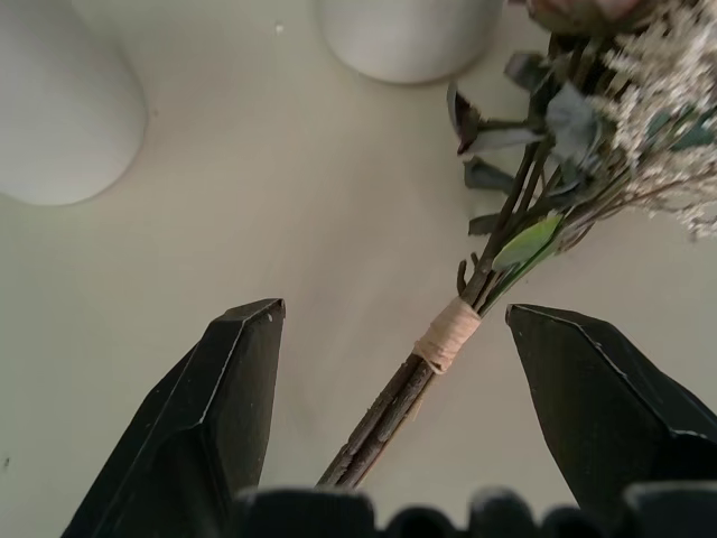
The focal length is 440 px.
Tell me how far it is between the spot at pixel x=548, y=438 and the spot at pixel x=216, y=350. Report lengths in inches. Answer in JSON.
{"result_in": 2.5}
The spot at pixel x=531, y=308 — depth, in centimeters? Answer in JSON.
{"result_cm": 9.6}
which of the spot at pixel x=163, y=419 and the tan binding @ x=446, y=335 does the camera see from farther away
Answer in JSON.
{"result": "tan binding @ x=446, y=335"}
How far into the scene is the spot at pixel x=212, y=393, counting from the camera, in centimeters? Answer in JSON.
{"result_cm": 6.3}
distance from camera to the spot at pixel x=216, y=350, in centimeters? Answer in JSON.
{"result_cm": 7.0}
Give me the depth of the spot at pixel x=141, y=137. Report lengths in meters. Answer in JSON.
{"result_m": 0.210}
